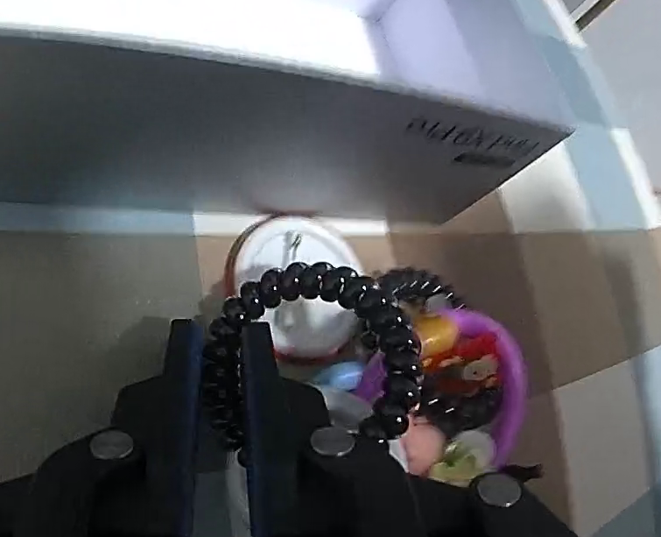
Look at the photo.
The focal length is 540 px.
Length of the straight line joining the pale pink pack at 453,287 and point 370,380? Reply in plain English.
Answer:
I don't see the pale pink pack anywhere in the frame.
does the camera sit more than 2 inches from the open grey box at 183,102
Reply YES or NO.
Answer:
YES.
